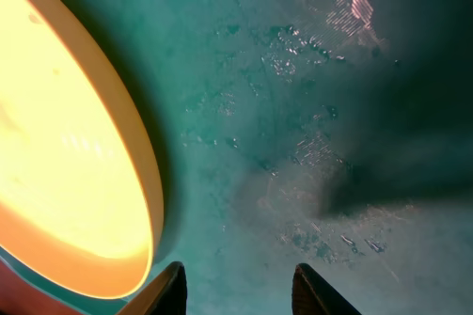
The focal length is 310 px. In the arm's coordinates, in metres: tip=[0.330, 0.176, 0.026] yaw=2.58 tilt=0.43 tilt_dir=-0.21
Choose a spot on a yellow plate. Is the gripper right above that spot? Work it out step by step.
Yellow plate: pixel (49, 174)
Going straight down, the gripper lands at: (270, 216)
Offset right in the picture ≈ -0.129 m
Offset up in the picture ≈ -0.014 m, ignoring height (the point only appears above the landing spot because of the viewpoint)
Picture right, in the arm's axes = (cos(yaw), sin(yaw)) = (cos(2.58), sin(2.58)) = (-0.846, 0.533)
Picture up, in the arm's axes = (-sin(yaw), cos(yaw)) = (-0.533, -0.846)
Move = offset right · picture right + offset up · picture up = -0.129 · (-0.846, 0.533) + (-0.014) · (-0.533, -0.846) = (0.117, -0.057) m
New position = tip + move = (0.330, 0.176) + (0.117, -0.057) = (0.447, 0.119) m
Length of the move = √(0.117² + (-0.057)²) = 0.130 m
Lined up (within 0.02 m)? 0.130 ≥ 0.02, so no
